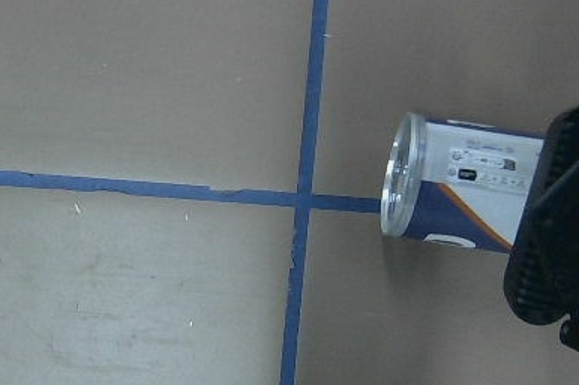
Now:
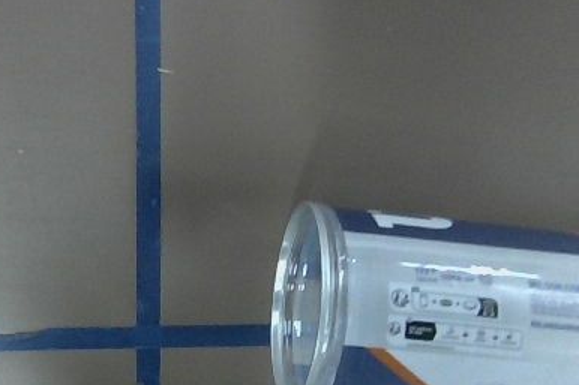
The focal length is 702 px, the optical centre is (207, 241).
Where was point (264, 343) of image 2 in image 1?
[376, 210]
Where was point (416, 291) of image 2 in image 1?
[466, 153]
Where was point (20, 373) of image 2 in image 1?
[225, 216]
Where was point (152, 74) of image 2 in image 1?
[320, 37]
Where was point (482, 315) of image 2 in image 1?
[505, 168]
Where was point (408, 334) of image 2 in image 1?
[460, 176]
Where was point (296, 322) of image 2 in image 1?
[397, 195]
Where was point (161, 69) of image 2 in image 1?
[325, 35]
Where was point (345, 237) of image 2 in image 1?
[426, 126]
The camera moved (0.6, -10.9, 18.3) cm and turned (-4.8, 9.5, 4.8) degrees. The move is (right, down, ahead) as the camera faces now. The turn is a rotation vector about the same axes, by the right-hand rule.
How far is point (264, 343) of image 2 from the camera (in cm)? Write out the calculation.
In image 1: (376, 210)
Lens distortion: small
With the camera's turn undone = (376, 210) rotated by (4.8, -9.5, -4.8) degrees = (252, 143)
Parallax in y = 143 - 343 = -200 px
Pixels from centre = 143 - 241 = -98 px
Depth = (focal length * move down - pixels from centre * move ahead) / parallax = (702 * (-10.9) - (-98) * 18.3) / (-200) = (-7651.8 - (-1793.4)) / (-200) = -5858.4 / (-200) = 29.3 cm
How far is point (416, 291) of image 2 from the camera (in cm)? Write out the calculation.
In image 1: (466, 153)
Lens distortion: small
With the camera's turn undone = (466, 153) rotated by (4.8, -9.5, -4.8) degrees = (333, 82)
Parallax in y = 82 - 291 = -209 px
Pixels from centre = 82 - 241 = -159 px
Depth = (focal length * move down - pixels from centre * move ahead) / parallax = (702 * (-10.9) - (-159) * 18.3) / (-209) = (-7651.8 - (-2909.7)) / (-209) = -4742.1 / (-209) = 22.7 cm
